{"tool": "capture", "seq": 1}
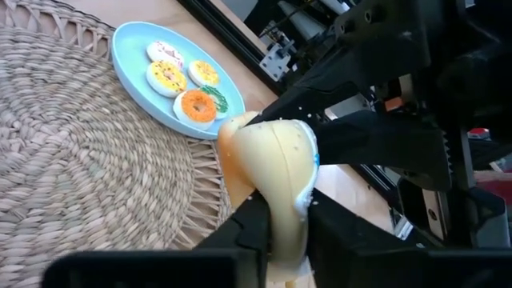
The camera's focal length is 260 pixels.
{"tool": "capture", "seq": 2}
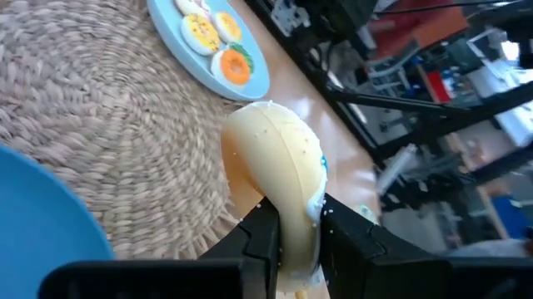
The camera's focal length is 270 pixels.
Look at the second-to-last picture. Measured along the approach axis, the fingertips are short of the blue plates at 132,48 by 22 centimetres.
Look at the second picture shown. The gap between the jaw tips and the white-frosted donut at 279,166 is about 3 centimetres.
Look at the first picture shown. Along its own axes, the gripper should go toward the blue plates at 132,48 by 16 centimetres to the left and 6 centimetres up.
